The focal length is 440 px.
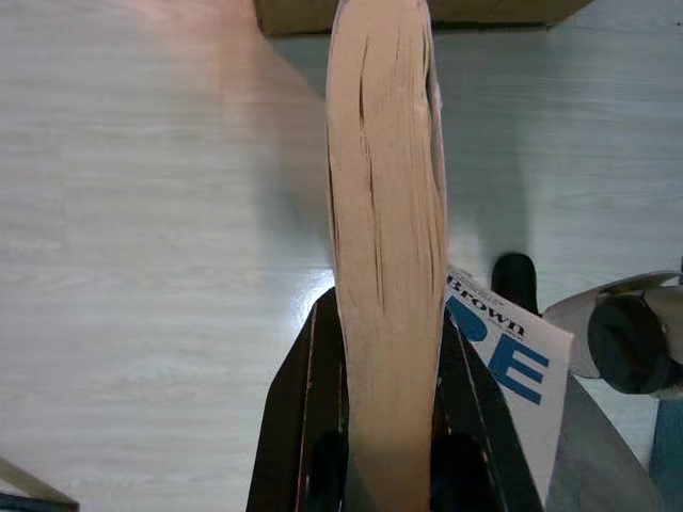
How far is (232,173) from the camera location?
24.27 inches

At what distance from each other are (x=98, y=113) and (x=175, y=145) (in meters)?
0.114

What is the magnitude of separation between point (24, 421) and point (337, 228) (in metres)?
0.773

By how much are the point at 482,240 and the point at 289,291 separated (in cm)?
29.3

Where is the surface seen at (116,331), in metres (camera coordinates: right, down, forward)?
(-0.330, 0.114, 0.628)

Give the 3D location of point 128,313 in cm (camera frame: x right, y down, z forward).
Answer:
(-31.2, 8.8, 62.7)

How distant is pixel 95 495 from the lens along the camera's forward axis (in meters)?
0.643

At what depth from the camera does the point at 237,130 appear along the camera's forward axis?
0.612 m

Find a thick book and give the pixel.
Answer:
(385,161)

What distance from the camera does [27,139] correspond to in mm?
604

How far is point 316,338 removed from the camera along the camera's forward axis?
0.079 metres

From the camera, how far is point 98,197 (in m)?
0.613

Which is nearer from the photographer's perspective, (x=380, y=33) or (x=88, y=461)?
(x=380, y=33)

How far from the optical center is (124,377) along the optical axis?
63.3 centimetres

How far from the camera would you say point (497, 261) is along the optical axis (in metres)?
0.644

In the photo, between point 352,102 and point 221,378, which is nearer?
point 352,102
